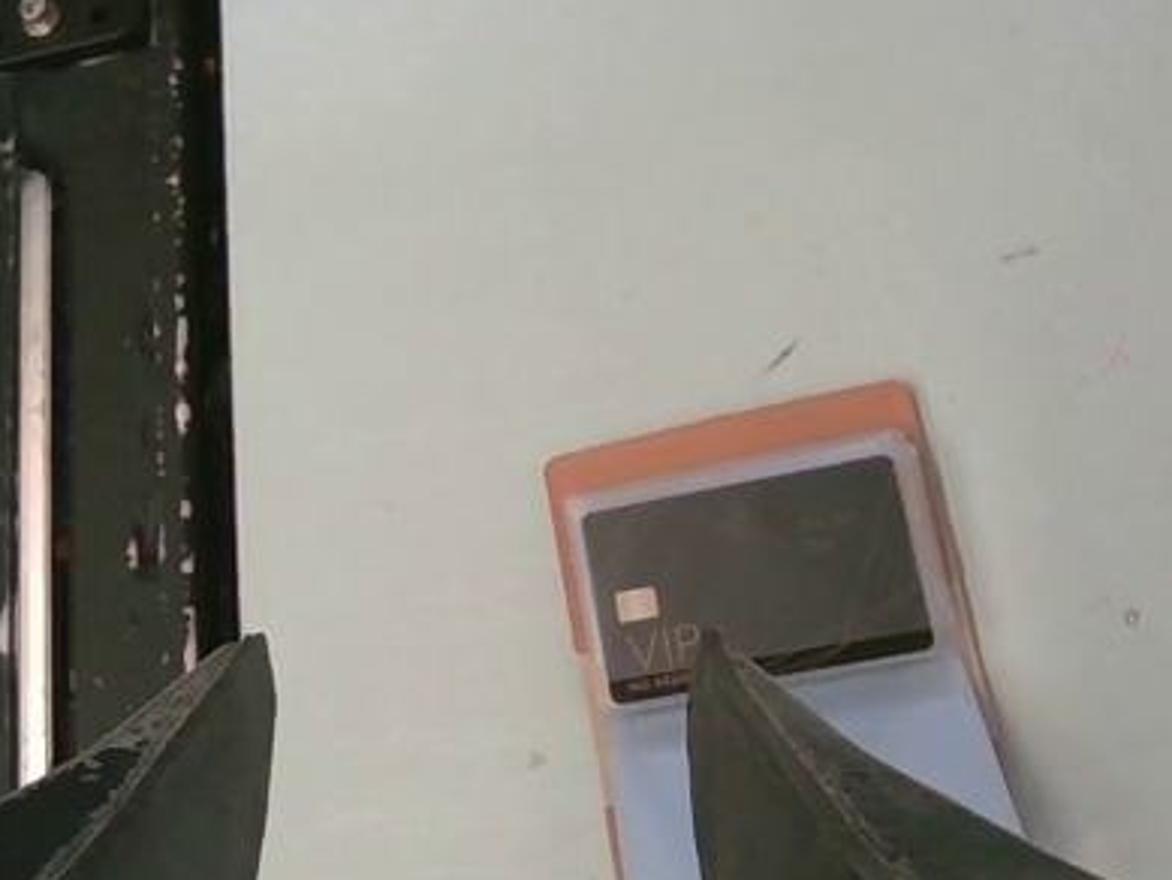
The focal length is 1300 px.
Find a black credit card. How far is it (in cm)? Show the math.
Position in the image: (766, 562)
Endpoints: (597, 609), (911, 552)
Span in pixels = √((911 − 597)² + (609 − 552)²) = 319 px
Real span ≈ 8.4 cm
Distance from the camera = focal length × real span ÷ span in pixels = 1300 × 8.4 ÷ 319 = 34.2 cm
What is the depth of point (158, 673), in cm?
39.2
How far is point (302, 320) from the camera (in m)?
0.409
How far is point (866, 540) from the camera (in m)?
0.346
